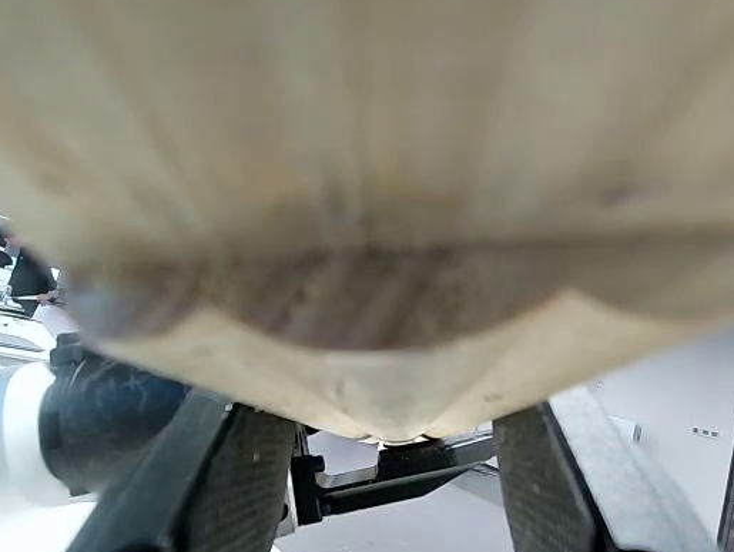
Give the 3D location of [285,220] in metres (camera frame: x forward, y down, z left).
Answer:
(0.053, -0.006, 0.010)

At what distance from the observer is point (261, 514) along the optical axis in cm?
7.7

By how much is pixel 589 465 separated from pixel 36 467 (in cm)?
23.5

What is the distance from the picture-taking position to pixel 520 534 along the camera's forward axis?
73 mm

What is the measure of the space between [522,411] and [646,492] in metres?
0.022

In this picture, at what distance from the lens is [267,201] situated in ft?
0.170

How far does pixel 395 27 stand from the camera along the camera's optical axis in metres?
0.042

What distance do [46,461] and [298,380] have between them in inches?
7.96

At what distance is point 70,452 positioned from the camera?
0.631 feet

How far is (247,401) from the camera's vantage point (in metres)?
0.069

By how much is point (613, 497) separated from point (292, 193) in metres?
0.058

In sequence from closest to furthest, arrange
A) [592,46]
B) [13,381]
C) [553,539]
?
[592,46] → [553,539] → [13,381]

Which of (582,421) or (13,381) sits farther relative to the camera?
(13,381)

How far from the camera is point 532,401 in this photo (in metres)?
0.065

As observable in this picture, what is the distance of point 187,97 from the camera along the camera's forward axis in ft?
0.149

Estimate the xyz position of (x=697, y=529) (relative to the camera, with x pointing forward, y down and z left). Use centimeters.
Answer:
(5.2, 3.4, -4.5)

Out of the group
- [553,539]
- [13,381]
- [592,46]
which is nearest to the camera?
[592,46]

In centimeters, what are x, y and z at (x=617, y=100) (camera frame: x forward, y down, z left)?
(4.2, -1.7, -2.4)

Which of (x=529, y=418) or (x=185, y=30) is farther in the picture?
(x=529, y=418)

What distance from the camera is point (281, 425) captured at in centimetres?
8.5

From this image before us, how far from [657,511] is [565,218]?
0.042m

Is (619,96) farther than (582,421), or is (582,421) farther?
(582,421)

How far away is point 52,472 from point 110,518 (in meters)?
0.183
